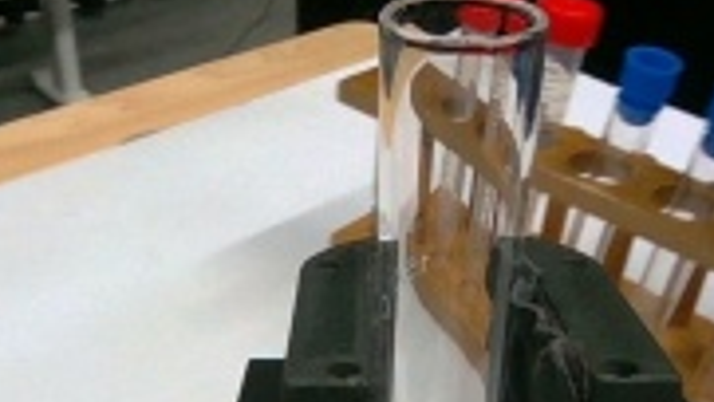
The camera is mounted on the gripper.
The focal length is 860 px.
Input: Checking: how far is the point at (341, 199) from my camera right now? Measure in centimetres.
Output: 42.1 cm
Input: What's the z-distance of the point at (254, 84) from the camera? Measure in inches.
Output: 22.7 in
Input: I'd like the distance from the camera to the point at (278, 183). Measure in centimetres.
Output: 43.3 cm
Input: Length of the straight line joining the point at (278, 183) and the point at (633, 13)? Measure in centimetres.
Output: 75.0 cm
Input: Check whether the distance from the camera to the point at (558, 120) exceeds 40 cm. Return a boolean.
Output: false
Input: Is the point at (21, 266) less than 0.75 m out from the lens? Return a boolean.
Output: true
